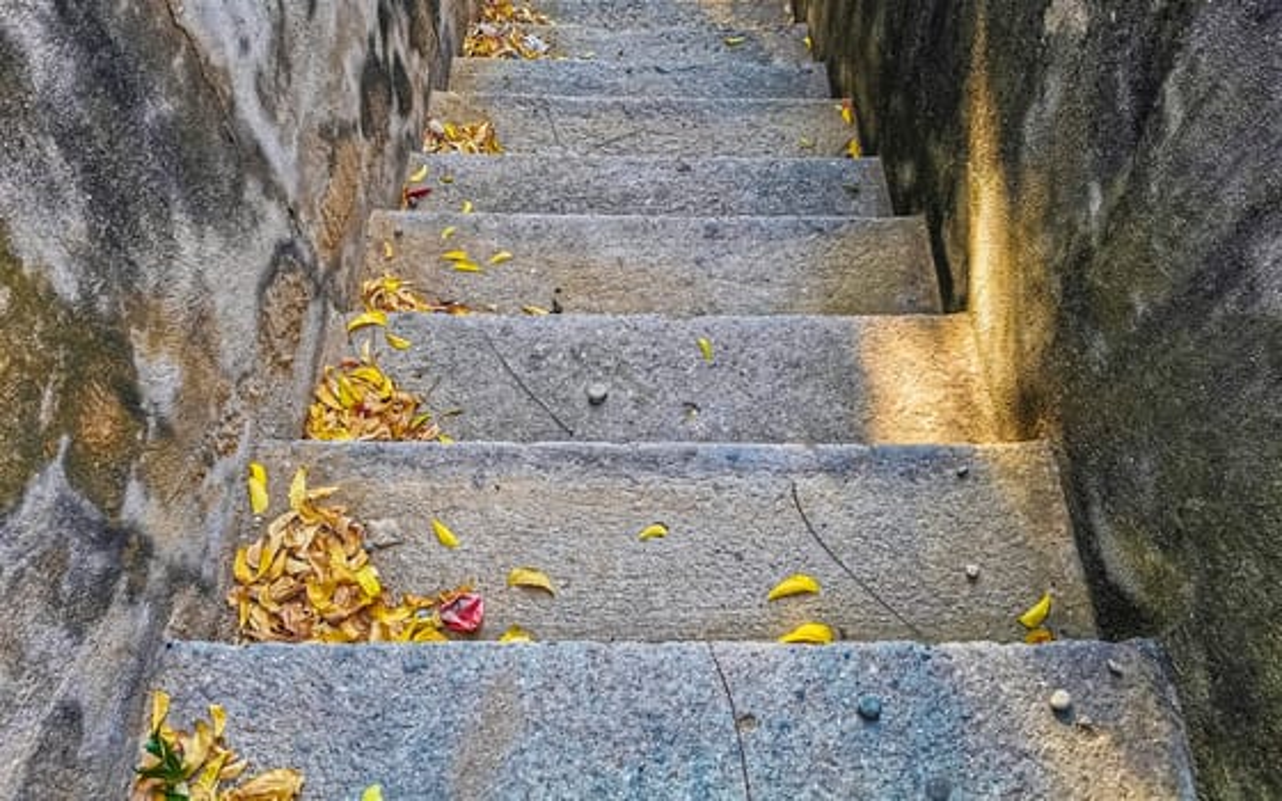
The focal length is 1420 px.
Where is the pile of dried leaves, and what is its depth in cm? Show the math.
Pixel: (333, 584)
Opposite edges: (236, 552), (475, 630)
Size in pixels = √((475 − 236)² + (630 − 552)²) = 251 px
Real size ≈ 28.0 cm
Depth = focal length × real size ÷ size in pixels = 1420 × 28.0 ÷ 251 = 158.4 cm
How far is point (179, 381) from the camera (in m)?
1.48
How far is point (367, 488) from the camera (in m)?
1.68
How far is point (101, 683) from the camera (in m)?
1.33
